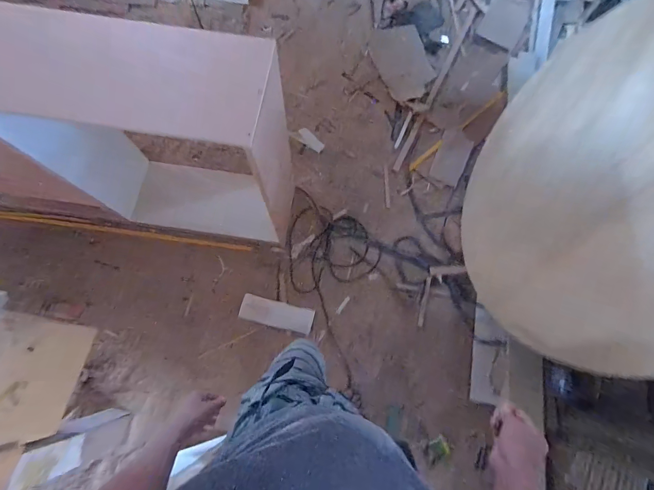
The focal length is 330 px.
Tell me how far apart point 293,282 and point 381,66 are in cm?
125.2

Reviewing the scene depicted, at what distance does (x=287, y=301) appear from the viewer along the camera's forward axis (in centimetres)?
143.8

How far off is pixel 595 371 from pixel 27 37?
203.9cm

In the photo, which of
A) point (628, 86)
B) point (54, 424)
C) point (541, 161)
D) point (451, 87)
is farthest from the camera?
point (451, 87)

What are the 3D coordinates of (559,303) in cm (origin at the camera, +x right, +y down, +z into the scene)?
(89.5, 22.7, 127.9)

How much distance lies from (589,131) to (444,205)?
0.59m

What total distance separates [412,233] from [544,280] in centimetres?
54.7

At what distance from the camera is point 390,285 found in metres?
1.47

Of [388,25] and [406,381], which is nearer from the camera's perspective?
[406,381]

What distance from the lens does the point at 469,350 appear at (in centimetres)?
140.0

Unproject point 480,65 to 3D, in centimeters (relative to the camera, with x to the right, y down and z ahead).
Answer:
(84.0, -98.0, 181.5)

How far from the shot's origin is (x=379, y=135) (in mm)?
1695

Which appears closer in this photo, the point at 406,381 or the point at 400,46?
the point at 406,381

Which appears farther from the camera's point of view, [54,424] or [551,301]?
[551,301]

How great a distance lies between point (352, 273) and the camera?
4.893 feet

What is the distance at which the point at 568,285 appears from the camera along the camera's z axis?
1.25 metres

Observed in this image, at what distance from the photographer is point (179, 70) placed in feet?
4.45

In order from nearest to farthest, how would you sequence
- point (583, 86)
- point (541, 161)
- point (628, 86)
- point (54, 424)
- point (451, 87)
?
point (54, 424), point (628, 86), point (583, 86), point (541, 161), point (451, 87)

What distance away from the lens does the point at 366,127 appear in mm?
1701

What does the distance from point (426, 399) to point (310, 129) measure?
1.34 metres

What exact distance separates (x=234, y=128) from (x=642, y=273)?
1.67 m

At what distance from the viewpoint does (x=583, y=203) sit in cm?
116.2

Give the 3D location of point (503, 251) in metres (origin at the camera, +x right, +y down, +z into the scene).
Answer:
(0.778, 0.031, 1.462)
